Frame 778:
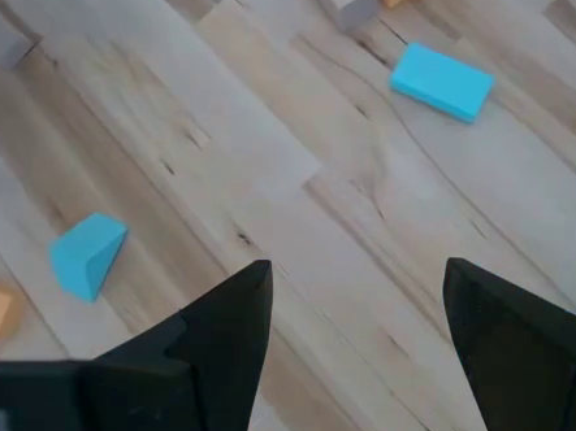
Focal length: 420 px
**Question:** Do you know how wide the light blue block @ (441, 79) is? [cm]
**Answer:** Around 3.4 centimetres

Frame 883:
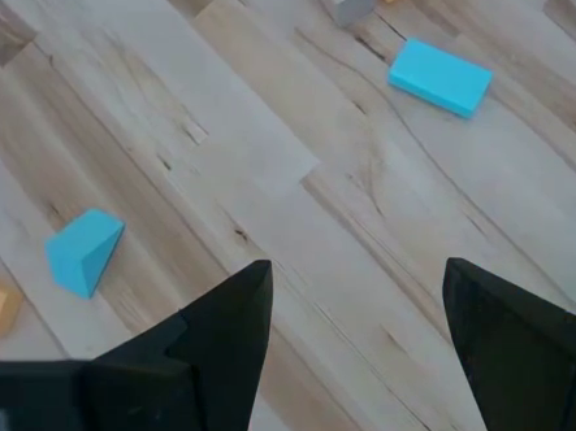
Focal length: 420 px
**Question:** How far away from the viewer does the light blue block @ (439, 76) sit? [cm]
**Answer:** Around 27.1 centimetres

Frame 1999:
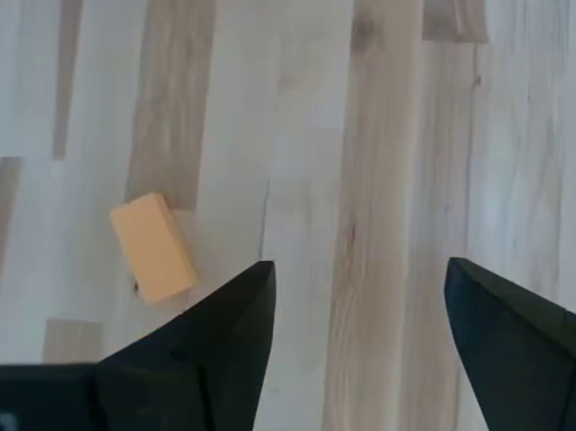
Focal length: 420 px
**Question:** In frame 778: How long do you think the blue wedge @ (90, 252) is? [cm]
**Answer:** Around 5.7 centimetres

